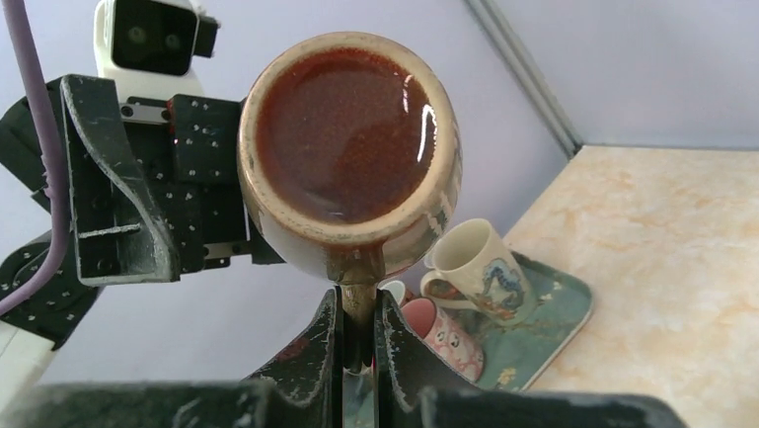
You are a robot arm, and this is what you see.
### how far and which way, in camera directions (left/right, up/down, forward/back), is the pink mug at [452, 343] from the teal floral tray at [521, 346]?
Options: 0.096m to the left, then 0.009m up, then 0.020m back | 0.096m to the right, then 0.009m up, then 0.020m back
0.096m to the left, then 0.009m up, then 0.020m back

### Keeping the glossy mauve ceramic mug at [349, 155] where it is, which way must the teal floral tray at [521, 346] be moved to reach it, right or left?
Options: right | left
left

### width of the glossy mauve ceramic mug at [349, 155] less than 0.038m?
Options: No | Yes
No

